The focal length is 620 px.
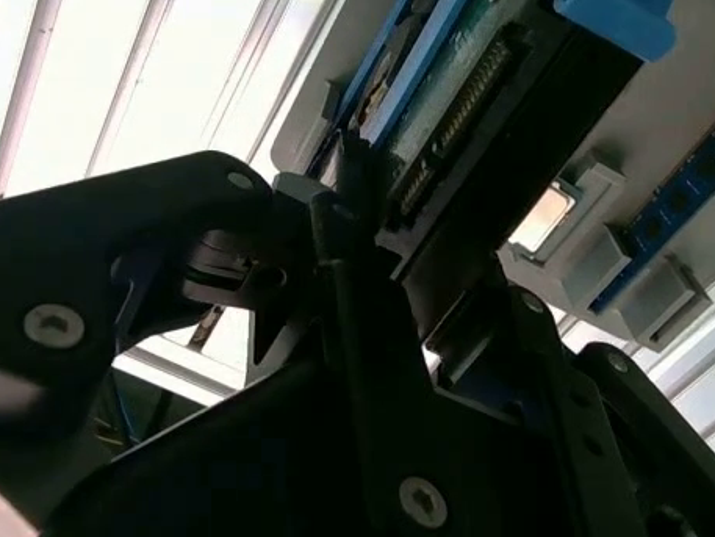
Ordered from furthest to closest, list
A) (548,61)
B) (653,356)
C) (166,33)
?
(653,356)
(166,33)
(548,61)

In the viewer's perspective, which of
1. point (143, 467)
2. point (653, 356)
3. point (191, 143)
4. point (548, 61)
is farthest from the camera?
point (653, 356)

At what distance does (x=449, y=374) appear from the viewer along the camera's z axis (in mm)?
125

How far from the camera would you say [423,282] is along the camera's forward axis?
4.68 inches

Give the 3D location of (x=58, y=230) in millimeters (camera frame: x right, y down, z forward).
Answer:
(-39, -5, 80)

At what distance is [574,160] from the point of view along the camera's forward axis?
0.263 metres

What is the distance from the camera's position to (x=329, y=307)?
0.292ft

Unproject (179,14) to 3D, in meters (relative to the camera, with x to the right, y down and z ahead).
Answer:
(-0.072, -0.102, 0.244)

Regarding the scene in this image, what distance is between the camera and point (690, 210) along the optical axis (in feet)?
0.815

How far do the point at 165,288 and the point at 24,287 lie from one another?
0.030 m

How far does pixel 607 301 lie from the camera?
0.273 meters

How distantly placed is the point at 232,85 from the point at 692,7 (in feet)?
0.601

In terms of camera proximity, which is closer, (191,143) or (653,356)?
(191,143)

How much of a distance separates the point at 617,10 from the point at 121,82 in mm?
229

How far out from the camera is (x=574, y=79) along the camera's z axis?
0.093 m

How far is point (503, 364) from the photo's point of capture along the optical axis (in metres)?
0.114

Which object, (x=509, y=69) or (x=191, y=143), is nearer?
(x=509, y=69)

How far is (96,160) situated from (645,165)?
0.803 ft

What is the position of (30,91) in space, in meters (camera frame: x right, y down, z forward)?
(-0.143, -0.077, 0.266)

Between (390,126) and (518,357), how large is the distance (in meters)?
0.067

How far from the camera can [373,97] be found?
181 millimetres

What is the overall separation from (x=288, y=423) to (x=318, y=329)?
19 millimetres
